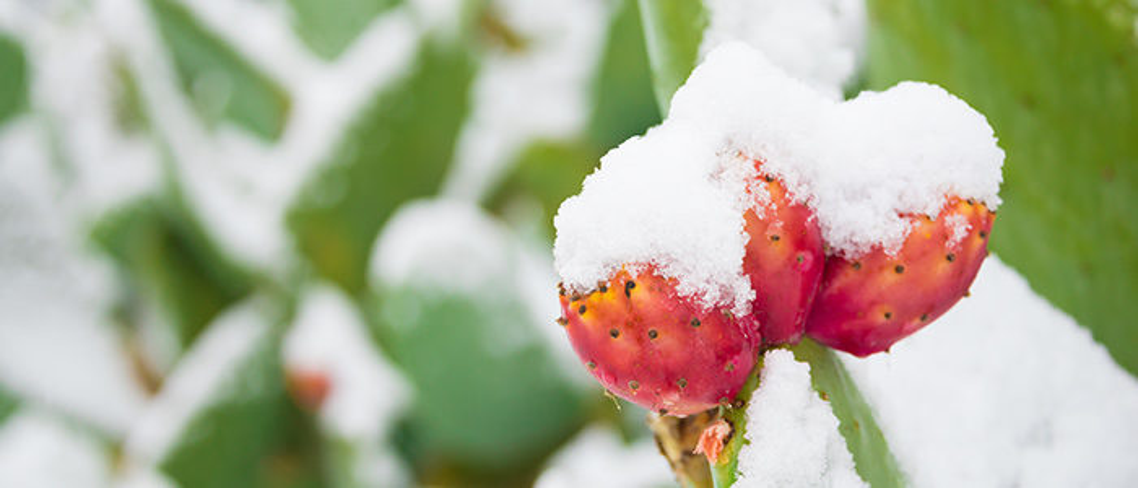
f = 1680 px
Q: What's the end-to-end length of the cluster of fruit @ 782,306? A rough figure will do. Write numbers in words.
A: eleven centimetres
